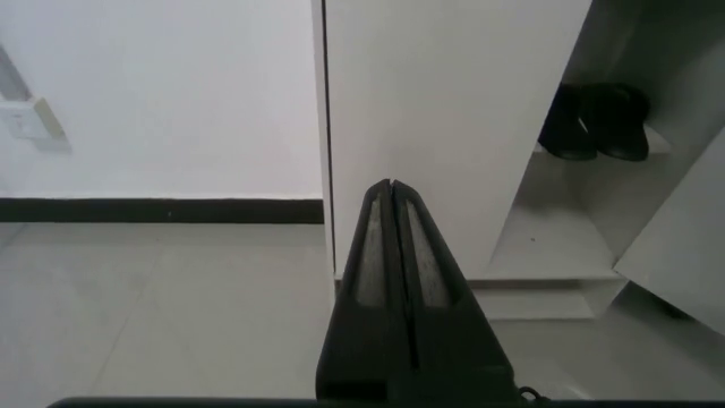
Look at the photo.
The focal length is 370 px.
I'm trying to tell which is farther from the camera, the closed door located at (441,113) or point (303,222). point (303,222)
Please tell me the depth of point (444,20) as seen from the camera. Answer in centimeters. 33.6 cm
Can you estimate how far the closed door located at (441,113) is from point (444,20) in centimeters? 9.4 cm
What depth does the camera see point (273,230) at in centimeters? 87.0 cm
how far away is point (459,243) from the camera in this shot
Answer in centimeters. 54.8 cm
